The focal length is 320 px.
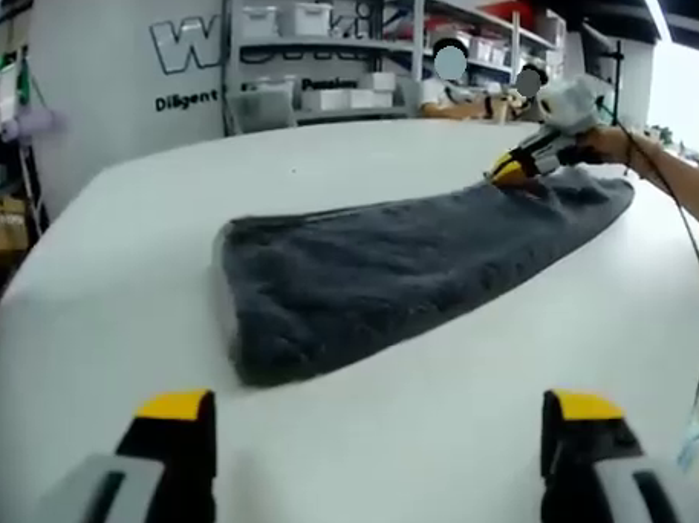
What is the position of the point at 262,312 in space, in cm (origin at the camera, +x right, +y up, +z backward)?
(-5.2, -3.0, -18.3)

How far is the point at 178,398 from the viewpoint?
95 millimetres

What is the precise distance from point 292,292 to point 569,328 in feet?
0.65

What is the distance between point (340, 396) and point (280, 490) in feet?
0.21

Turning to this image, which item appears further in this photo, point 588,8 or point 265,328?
point 588,8

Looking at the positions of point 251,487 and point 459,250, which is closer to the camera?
point 251,487

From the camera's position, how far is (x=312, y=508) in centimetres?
11.0

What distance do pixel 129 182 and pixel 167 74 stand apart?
2045 millimetres

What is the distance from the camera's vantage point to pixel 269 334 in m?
0.17

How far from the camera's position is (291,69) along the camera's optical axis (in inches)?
94.53

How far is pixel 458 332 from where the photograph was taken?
203mm

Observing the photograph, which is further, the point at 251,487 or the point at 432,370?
the point at 432,370

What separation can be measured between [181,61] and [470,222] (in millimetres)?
2650

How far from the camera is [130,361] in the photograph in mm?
179

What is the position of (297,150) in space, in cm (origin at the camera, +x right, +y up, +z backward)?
(-12.6, 25.5, -71.1)

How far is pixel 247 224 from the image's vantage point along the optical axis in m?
0.28

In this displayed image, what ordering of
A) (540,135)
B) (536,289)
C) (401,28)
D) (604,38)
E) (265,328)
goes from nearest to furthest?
1. (265,328)
2. (536,289)
3. (540,135)
4. (604,38)
5. (401,28)

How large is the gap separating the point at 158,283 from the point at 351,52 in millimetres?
3049

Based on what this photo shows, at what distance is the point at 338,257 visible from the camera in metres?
0.25

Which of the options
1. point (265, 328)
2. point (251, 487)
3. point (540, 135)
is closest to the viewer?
point (251, 487)

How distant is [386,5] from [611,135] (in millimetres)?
3194

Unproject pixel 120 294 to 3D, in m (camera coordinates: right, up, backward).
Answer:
(-0.217, -0.032, -0.244)

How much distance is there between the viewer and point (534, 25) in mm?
3336
